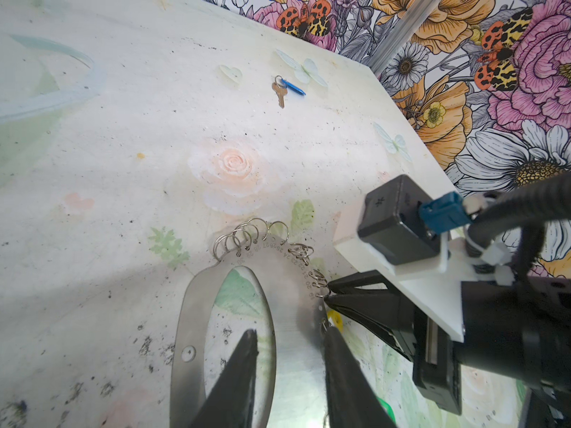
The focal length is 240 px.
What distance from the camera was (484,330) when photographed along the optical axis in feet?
0.45

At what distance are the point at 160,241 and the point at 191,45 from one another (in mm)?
276

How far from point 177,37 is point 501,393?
23.65 inches

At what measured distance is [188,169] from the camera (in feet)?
0.76

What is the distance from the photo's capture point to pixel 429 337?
5.77 inches

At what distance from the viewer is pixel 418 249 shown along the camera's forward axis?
0.368ft

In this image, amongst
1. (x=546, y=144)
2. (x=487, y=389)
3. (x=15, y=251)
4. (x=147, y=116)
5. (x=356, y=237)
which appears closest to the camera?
(x=356, y=237)

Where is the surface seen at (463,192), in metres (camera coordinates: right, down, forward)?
(0.486, -0.056, 0.640)

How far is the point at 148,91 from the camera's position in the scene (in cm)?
25.3

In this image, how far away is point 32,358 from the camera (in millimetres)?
132

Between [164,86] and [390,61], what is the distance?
734 millimetres

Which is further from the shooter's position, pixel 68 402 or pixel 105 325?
pixel 105 325

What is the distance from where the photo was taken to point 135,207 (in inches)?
7.57

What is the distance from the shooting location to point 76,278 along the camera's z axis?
15.5 centimetres

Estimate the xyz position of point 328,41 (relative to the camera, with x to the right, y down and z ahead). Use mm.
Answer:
(115, -433, 629)

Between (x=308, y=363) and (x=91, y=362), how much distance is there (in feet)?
0.48

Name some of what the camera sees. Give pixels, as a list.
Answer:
- keyring [294,289]

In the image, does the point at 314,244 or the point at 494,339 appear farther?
the point at 314,244
